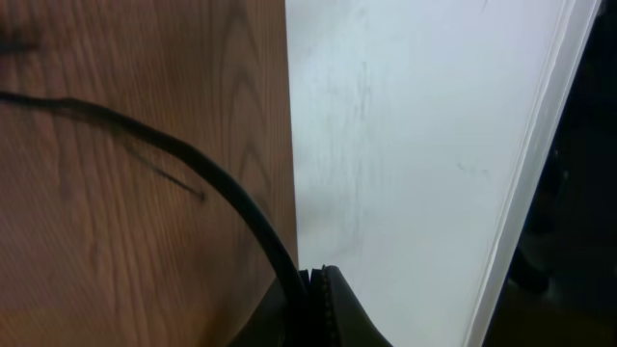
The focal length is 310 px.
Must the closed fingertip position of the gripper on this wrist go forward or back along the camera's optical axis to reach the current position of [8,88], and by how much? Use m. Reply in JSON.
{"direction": "forward", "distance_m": 0.166}

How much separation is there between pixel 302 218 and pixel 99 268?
36.6 cm

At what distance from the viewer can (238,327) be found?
0.600 metres

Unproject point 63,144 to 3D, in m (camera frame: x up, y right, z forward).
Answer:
(0.029, -0.241, 0.301)

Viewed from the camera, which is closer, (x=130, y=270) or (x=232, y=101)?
(x=130, y=270)

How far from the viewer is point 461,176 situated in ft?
1.352

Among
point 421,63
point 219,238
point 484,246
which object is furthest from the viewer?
point 219,238

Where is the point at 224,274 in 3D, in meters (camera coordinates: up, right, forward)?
(-0.170, -0.147, 0.529)

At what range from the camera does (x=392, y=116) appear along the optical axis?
0.441 m

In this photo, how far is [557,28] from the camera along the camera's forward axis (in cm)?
30.3

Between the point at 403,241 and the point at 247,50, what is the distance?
38.1cm

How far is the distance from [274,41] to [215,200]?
258 mm

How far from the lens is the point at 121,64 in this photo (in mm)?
323

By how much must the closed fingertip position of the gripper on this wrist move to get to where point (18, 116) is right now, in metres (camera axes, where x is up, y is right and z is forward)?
(0.084, -0.254, 0.176)

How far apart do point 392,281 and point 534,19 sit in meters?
0.436

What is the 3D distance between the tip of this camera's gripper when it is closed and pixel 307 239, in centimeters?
57.9

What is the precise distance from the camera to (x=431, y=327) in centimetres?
54.6

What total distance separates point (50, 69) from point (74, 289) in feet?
0.767

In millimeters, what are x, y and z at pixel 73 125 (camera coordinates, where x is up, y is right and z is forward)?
(47, -232, 304)

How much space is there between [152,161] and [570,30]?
1.536ft

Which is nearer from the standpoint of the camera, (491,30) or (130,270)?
(491,30)

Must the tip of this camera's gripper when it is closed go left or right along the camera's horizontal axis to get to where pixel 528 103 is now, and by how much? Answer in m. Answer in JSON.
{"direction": "right", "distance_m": 0.238}

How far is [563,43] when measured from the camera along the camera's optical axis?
307mm

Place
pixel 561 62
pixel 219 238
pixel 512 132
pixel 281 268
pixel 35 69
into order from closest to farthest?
pixel 281 268
pixel 35 69
pixel 561 62
pixel 512 132
pixel 219 238

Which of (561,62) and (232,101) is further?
(232,101)

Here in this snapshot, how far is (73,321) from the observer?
35.3 centimetres

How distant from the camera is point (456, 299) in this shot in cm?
49.1
